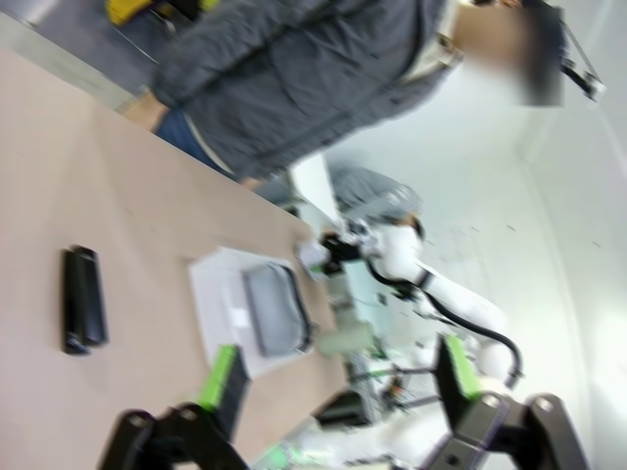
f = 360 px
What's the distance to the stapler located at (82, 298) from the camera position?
approximately 31.5 cm
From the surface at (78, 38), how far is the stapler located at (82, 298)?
approximately 173.5 cm
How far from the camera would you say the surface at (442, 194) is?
approximately 365.5 cm
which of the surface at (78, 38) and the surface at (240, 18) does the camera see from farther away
the surface at (78, 38)
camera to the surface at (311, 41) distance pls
approximately 61.2 cm
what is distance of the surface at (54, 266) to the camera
approximately 33.1 cm
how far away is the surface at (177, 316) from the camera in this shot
approximately 51.8 cm
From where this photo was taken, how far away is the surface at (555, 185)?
approximately 283.1 cm
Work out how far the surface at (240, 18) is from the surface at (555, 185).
approximately 336.4 cm
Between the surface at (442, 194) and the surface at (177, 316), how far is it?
approximately 357.8 cm
